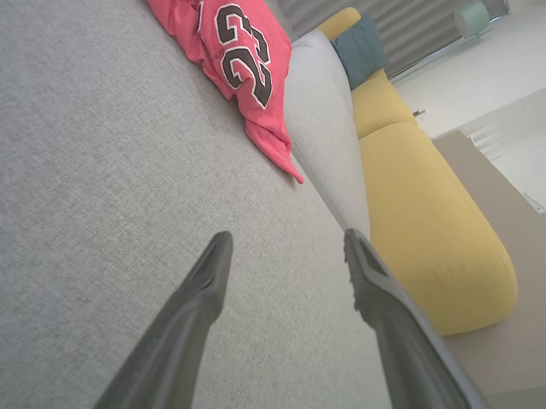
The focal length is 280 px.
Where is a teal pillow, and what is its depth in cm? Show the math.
Pixel: (357, 45)
Edges: (350, 27), (370, 74)
Span in the image = sqrt((370 - 350)^2 + (74 - 27)^2) = 51 px
Real span ≈ 43.3 cm
Depth = focal length * real span / span in the image = 280 * 43.3 / 51 = 237.7 cm
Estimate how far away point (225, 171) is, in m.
0.259
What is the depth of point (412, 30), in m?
3.137
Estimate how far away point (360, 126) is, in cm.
180.5
